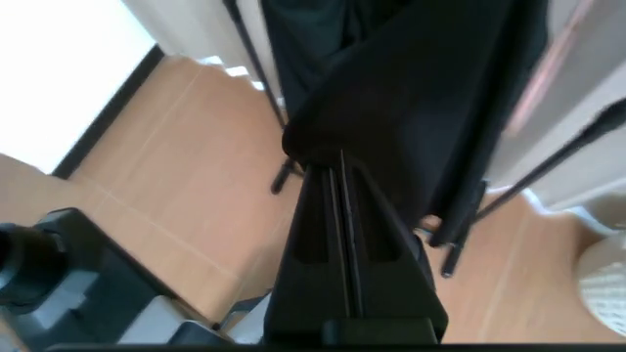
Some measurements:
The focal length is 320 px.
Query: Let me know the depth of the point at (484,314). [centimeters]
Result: Close to 109.7 cm.
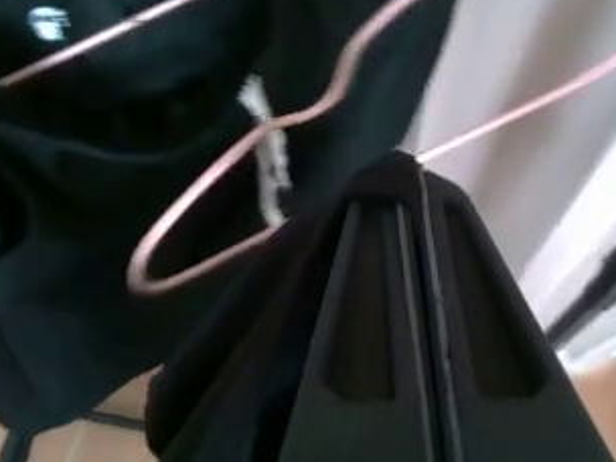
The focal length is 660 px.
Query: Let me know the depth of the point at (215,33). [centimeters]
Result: Close to 39.0 cm.
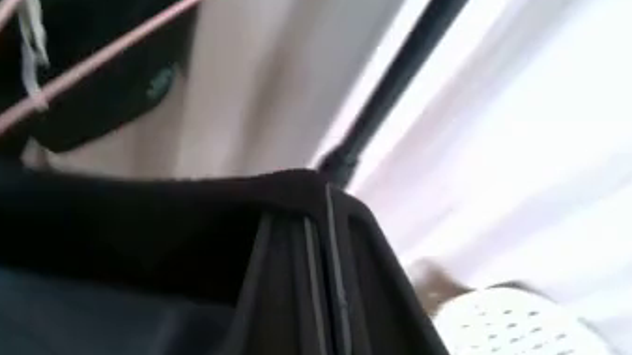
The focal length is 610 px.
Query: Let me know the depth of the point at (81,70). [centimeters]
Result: Close to 53.4 cm.
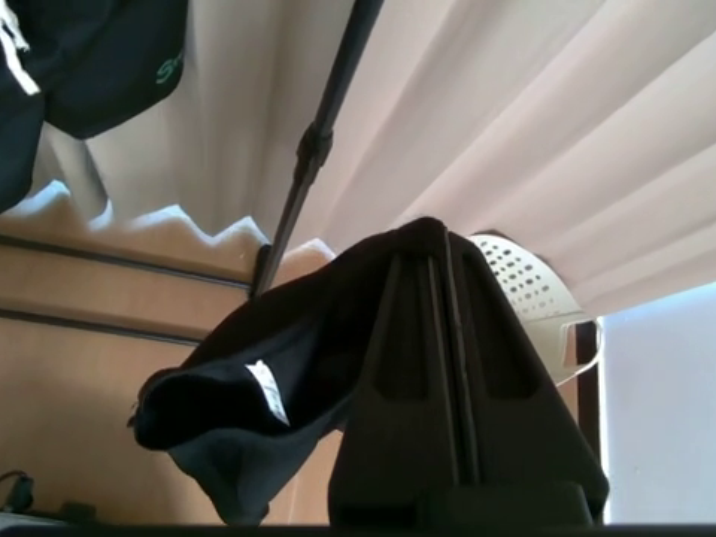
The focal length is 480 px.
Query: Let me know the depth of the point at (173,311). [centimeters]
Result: Close to 121.1 cm.
